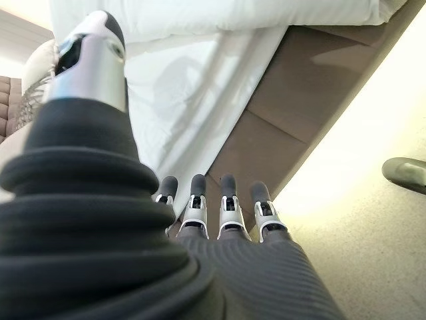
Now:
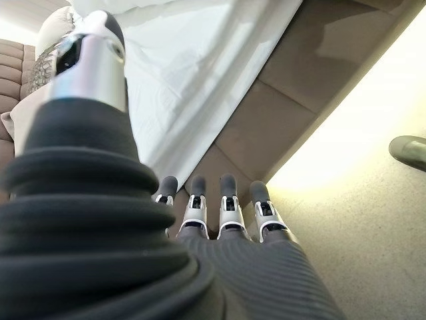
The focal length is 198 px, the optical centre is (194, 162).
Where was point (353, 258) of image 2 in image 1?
[359, 286]
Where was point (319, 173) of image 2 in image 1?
[315, 197]
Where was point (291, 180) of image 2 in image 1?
[287, 205]
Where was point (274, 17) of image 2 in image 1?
[258, 52]
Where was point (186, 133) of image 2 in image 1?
[177, 165]
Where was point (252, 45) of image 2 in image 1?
[239, 78]
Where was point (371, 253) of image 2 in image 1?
[376, 280]
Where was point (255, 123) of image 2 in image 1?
[248, 152]
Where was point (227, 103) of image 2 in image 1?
[218, 133]
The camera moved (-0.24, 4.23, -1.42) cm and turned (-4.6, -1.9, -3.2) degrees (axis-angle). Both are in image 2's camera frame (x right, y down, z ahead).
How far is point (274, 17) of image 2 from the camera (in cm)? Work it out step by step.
Match in image 1: (258, 52)
Lens distortion: small
With the camera's turn undone = (258, 52) rotated by (4.6, 1.9, 3.2) degrees = (276, 33)
Shift in y = 33 - 17 = 16 px
Pixels from centre = 33 - 162 = -129 px
Depth = (focal length × move down - pixels from centre × move ahead) / shift = (198 × 4.23 - (-129) × (-1.42)) / 16 = (837.54 - 183.18) / 16 = 654.36 / 16 = 40.9 cm
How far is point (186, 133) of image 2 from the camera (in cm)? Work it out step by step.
Match in image 1: (177, 165)
Lens distortion: small
With the camera's turn undone = (177, 165) rotated by (4.6, 1.9, 3.2) degrees = (184, 148)
Shift in y = 148 - 133 = 15 px
Pixels from centre = 148 - 162 = -14 px
Depth = (focal length × move down - pixels from centre × move ahead) / shift = (198 × 4.23 - (-14) × (-1.42)) / 15 = (837.54 - 19.88) / 15 = 817.66 / 15 = 54.5 cm
